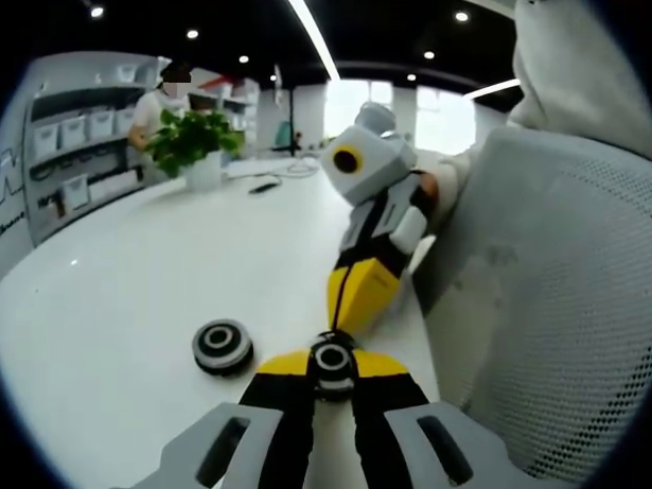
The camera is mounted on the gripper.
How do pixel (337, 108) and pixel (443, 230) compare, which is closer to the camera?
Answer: Pixel (443, 230)
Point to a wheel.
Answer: (333, 359)
